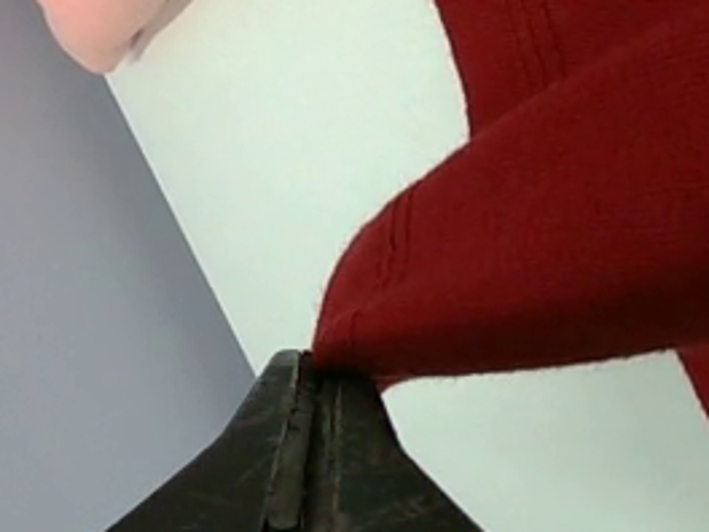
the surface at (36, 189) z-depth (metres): 0.39
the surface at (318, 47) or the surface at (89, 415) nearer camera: surface at (318, 47)
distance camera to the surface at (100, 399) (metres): 0.39
